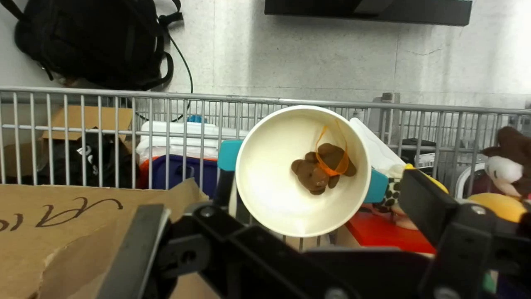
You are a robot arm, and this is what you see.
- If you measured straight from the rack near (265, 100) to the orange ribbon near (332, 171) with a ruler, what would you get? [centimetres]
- It's about 10.3 cm.
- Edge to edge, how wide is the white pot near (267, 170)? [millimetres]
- roughly 125 mm
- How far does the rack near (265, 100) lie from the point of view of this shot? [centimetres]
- I'd say 32.9 cm.
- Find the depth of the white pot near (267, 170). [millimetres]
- I'd estimate 316 mm.
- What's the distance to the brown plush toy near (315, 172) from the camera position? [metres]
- 0.307 m or so.
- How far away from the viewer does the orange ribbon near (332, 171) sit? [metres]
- Depth: 0.308 m.
